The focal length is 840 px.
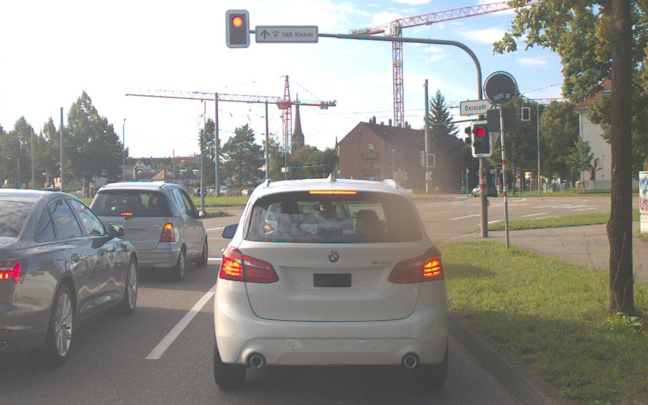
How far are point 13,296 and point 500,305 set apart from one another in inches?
210

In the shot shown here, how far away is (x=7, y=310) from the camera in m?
6.35

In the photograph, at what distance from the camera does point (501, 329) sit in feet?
26.4

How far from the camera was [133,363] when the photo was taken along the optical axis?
7.28 m

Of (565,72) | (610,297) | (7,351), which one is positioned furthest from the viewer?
(565,72)

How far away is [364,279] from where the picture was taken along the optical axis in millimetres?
5878

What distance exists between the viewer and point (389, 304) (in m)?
5.85

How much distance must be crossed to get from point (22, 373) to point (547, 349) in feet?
13.9

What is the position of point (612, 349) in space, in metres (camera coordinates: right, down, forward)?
(2.35, 1.14, 6.88)

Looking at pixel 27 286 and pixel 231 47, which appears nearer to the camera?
pixel 27 286

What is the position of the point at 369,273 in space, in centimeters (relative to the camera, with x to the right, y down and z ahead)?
(32, 48, 592)

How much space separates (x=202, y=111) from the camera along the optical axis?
1490 inches

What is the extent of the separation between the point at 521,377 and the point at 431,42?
18.3 m

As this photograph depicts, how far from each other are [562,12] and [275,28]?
14.6 meters

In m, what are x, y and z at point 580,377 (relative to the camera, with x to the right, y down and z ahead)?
(1.81, 1.17, 5.95)

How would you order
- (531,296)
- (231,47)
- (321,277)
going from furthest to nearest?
(231,47), (531,296), (321,277)

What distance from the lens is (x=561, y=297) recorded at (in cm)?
985

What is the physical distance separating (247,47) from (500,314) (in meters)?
15.7

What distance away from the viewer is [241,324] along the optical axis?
5.85m

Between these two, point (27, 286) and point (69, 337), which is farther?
point (69, 337)

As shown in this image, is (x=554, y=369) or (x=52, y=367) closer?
(x=554, y=369)

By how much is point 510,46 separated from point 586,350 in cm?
395

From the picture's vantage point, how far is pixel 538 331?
7.81 m
